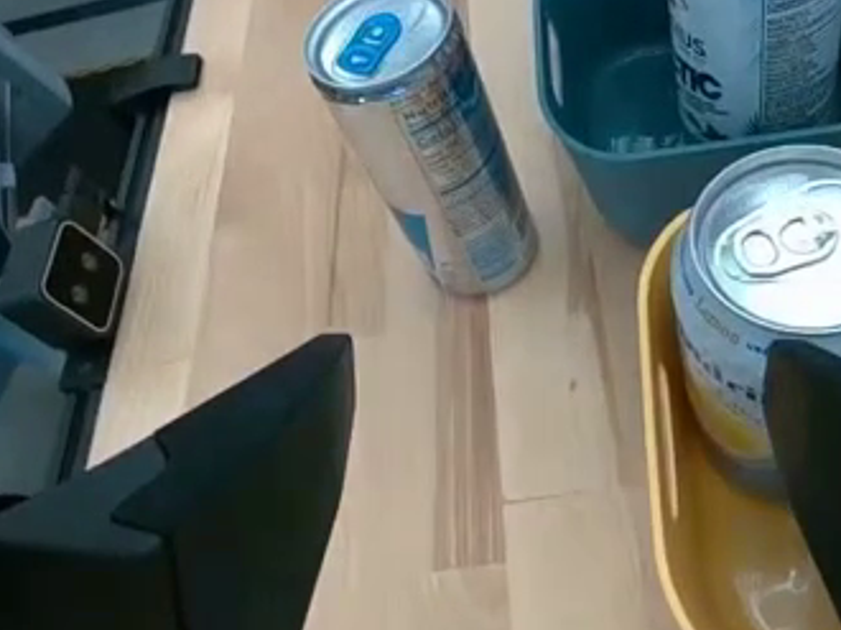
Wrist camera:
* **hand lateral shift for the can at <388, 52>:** left: 4.1 cm
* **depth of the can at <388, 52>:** 26.4 cm
